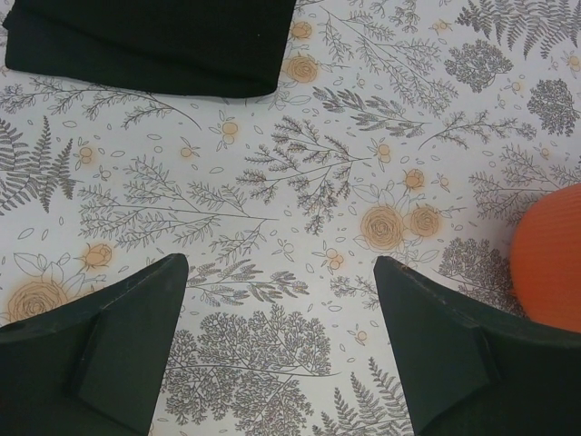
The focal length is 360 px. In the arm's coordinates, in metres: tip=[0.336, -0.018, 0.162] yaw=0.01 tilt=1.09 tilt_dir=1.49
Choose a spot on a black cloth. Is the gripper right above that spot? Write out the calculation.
Black cloth: at (182, 47)
Spot straight below the gripper: (250, 278)
Offset right in the picture ≈ -0.063 m
Offset up in the picture ≈ 0.184 m
Picture right, in the arm's axes = (cos(yaw), sin(yaw)) = (cos(0.01), sin(0.01)) = (1.000, 0.010)
Picture up, in the arm's axes = (-sin(yaw), cos(yaw)) = (-0.010, 1.000)
Move = offset right × picture right + offset up × picture up = -0.063 × (1.000, 0.010) + 0.184 × (-0.010, 1.000) = (-0.065, 0.183) m
New position = tip + move = (0.336, -0.018) + (-0.065, 0.183) = (0.271, 0.165) m
Length of the move = √((-0.065)² + 0.183²) = 0.194 m
Lined up (within 0.02 m)? 0.194 ≥ 0.02, so no
